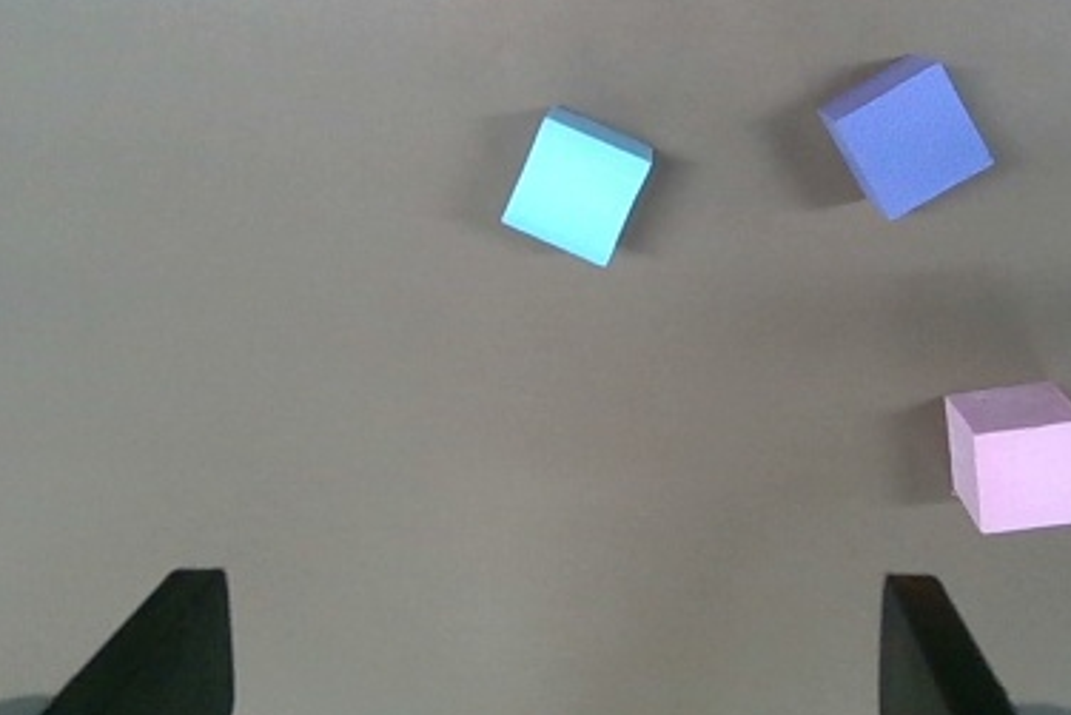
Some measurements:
**How wide must the gripper open to fit around the light blue block at column 579, row 180? Tell me briefly.**
Best guess: 5.9 cm.

**How far into the scene is the light blue block at column 579, row 180, counting from the camera? Answer in a sentence.**
I'd estimate 57.2 cm.

**What's the range from the camera to the purple block at column 904, row 129? Tell me briefly.**
56.0 cm from the camera.

**Length of the straight line joining the purple block at column 904, row 129 and the light blue block at column 579, row 180? Tell me briefly.**
roughly 16.7 cm

**Depth of the pink cube at column 1018, row 437 from the viewer? Tell me briefly.**
59.1 cm.

